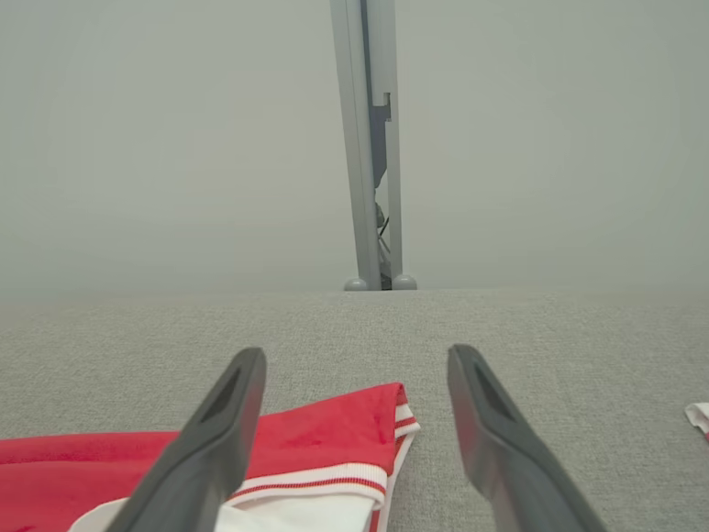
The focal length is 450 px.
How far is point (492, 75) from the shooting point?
58.0 centimetres

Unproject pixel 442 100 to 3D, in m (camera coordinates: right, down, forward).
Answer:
(0.114, -0.214, 0.601)

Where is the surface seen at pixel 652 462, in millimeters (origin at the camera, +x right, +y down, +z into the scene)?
(147, 97, 218)

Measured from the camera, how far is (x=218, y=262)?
721 millimetres

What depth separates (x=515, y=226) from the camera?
2.171 feet

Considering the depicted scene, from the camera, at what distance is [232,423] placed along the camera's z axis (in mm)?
82

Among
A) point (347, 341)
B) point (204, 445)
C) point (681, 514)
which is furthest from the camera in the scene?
point (347, 341)

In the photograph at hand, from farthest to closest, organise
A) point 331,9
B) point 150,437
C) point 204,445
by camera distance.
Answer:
point 331,9 → point 150,437 → point 204,445

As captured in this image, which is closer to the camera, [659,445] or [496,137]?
[659,445]

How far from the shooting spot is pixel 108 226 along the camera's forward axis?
0.702 m

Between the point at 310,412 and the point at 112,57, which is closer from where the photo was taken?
the point at 310,412

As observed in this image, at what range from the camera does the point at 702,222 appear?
2.035ft

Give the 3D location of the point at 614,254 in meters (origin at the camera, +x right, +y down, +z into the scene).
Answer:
(0.376, -0.015, 0.658)

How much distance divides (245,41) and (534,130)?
389mm

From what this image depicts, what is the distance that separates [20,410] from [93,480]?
0.123 meters

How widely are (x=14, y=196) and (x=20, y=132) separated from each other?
0.105 meters

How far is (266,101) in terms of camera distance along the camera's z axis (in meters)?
0.616

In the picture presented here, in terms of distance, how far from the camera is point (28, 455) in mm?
240

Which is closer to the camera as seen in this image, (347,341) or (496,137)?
(347,341)

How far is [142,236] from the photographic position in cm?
70.8

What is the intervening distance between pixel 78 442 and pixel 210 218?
476 millimetres

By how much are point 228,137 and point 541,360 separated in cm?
51.0

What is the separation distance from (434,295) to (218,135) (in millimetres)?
403
